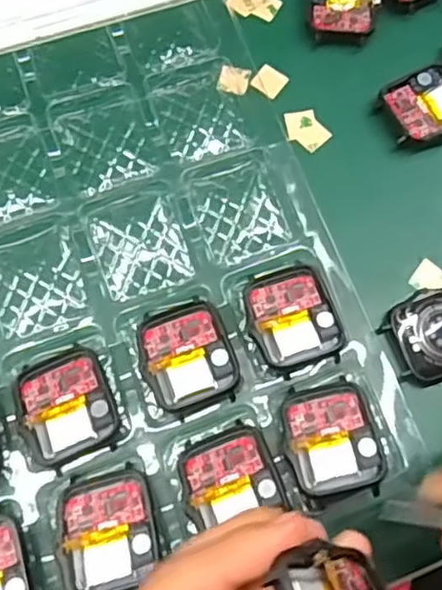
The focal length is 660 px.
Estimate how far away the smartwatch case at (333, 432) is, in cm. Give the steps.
Edge pixels: (314, 388), (343, 494)
Actual size ~ 4.6 cm
Size in the image = sqrt((343 - 314)**2 + (494 - 388)**2) = 110 px
Depth = focal length * actual size / size in the image = 660 * 4.6 / 110 = 27.6 cm
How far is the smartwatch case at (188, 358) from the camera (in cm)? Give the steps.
Edge pixels: (168, 310), (204, 407)
Actual size ~ 4.5 cm
Size in the image = sqrt((204 - 168)**2 + (407 - 310)**2) = 103 px
Depth = focal length * actual size / size in the image = 660 * 4.5 / 103 = 28.8 cm
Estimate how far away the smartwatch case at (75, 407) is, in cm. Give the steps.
Edge pixels: (47, 360), (84, 454)
Actual size ~ 4.3 cm
Size in the image = sqrt((84 - 47)**2 + (454 - 360)**2) = 101 px
Depth = focal length * actual size / size in the image = 660 * 4.3 / 101 = 28.1 cm
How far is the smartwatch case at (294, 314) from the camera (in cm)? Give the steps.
Edge pixels: (269, 273), (311, 364)
Actual size ~ 4.4 cm
Size in the image = sqrt((311 - 269)**2 + (364 - 273)**2) = 100 px
Depth = focal length * actual size / size in the image = 660 * 4.4 / 100 = 29.0 cm
